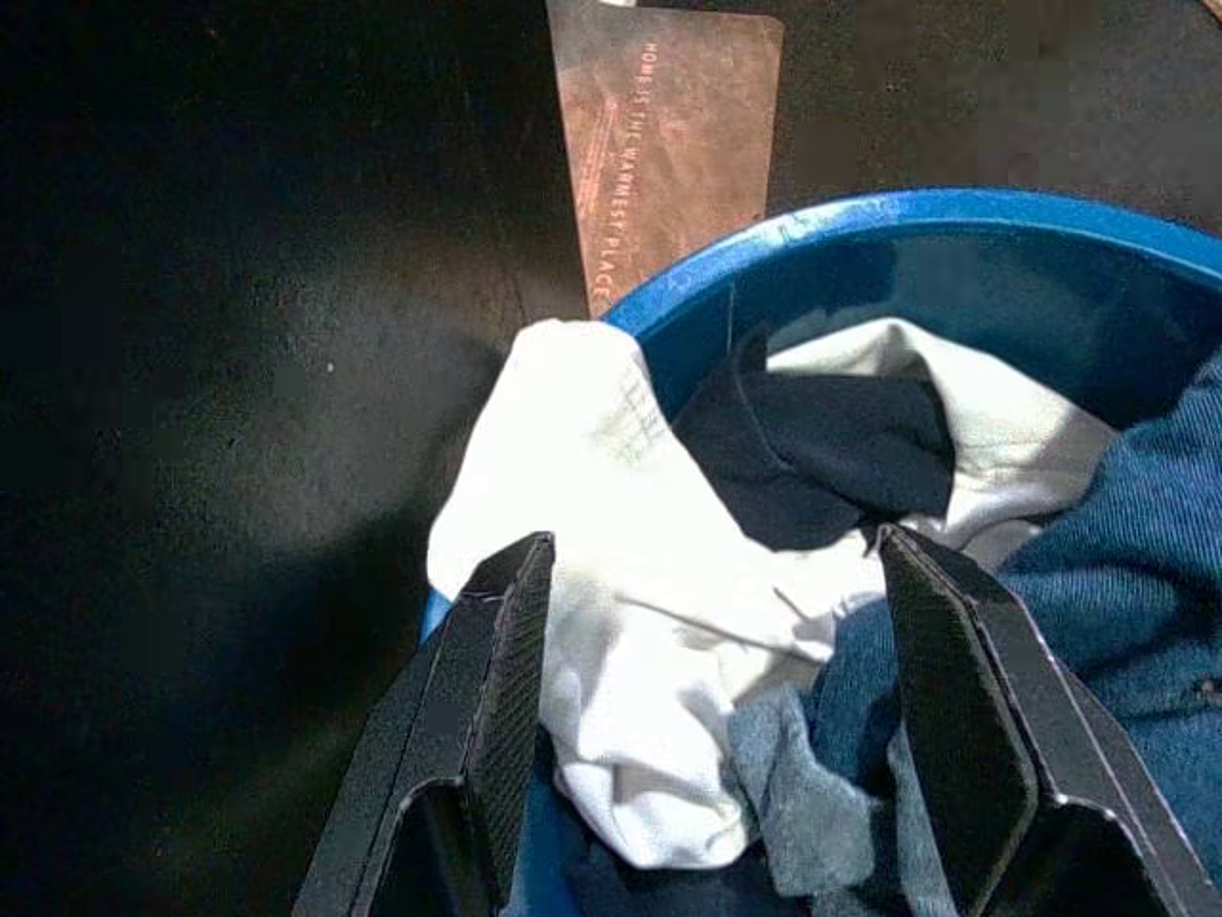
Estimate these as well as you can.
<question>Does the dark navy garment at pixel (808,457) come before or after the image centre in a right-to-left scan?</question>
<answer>before</answer>
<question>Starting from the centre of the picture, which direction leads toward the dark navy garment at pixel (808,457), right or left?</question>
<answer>right</answer>
